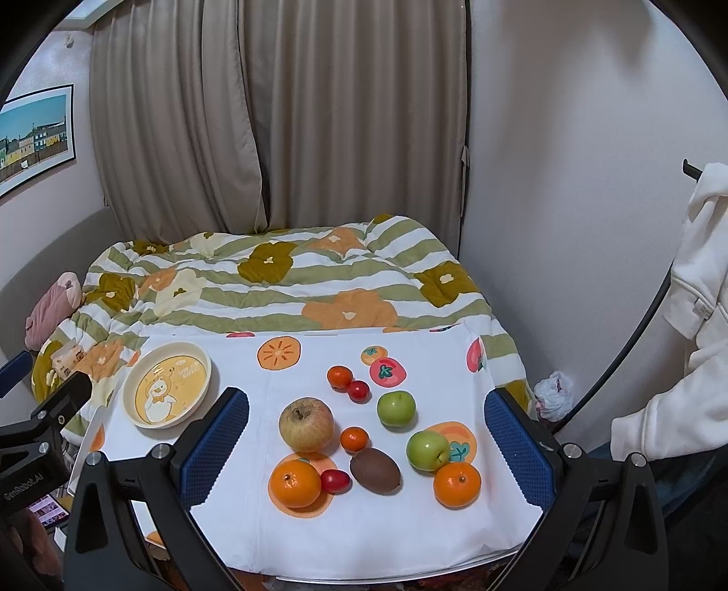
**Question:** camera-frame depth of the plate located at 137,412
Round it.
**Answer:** 34 centimetres

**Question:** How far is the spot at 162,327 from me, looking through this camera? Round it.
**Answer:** 82 centimetres

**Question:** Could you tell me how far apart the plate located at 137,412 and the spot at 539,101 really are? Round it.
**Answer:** 134 centimetres

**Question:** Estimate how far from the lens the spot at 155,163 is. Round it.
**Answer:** 108 centimetres

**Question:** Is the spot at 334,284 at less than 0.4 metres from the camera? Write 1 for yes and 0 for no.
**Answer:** 0

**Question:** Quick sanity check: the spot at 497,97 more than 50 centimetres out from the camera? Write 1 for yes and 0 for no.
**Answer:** 1

